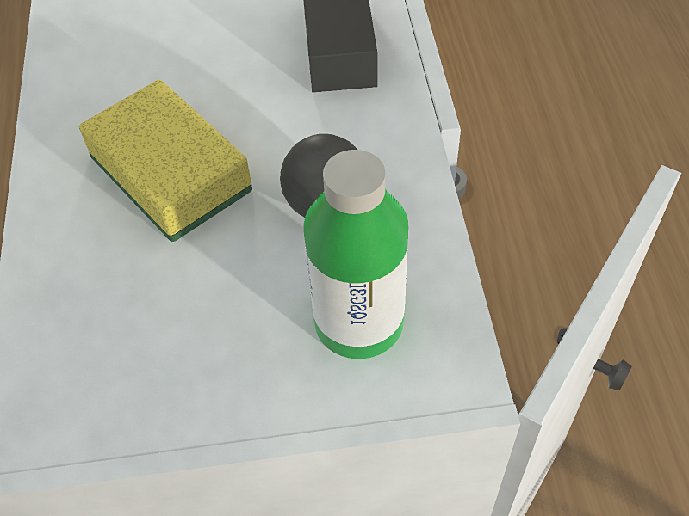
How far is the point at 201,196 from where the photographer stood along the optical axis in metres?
0.55

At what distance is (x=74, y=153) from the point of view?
0.61 meters

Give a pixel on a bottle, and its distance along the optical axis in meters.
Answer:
[356,257], 0.431 meters

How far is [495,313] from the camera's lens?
3.462 feet

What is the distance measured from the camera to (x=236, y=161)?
0.56 metres

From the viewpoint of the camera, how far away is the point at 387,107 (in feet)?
2.07

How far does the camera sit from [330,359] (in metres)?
0.51

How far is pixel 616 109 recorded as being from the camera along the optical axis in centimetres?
124.7

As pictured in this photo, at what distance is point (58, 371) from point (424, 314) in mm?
221

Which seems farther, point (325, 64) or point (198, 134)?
point (325, 64)

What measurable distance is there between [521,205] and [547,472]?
1.220 ft

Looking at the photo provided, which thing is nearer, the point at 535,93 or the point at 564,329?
the point at 564,329

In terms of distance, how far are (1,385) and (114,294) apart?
0.278 feet

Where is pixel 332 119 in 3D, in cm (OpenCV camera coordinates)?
(-0.9, -10.0, 62.5)

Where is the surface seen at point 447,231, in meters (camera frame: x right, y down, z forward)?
(0.067, -0.017, 0.563)

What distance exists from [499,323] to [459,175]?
22.3 cm

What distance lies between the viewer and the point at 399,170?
59.5 cm

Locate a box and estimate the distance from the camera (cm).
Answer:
[340,45], 61.9 cm

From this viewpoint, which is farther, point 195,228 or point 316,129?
point 316,129

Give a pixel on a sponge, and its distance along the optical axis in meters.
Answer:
(167,159), 0.563 meters
